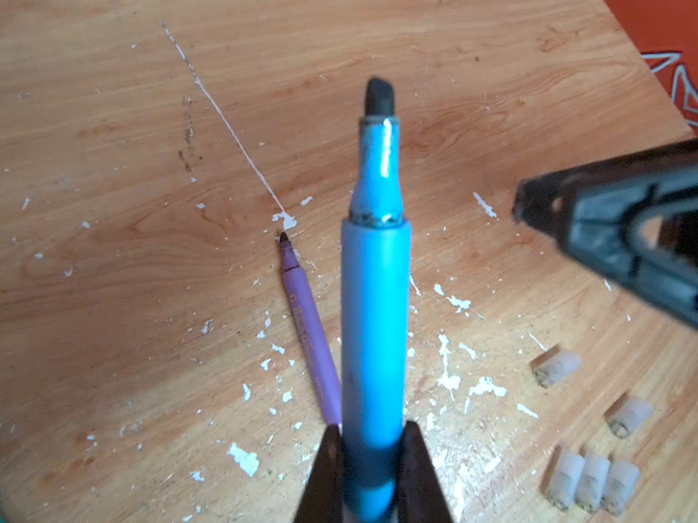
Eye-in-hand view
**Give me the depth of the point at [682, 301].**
7.1 cm.

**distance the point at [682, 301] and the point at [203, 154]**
26.1 cm.

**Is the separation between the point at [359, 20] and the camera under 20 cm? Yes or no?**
No.

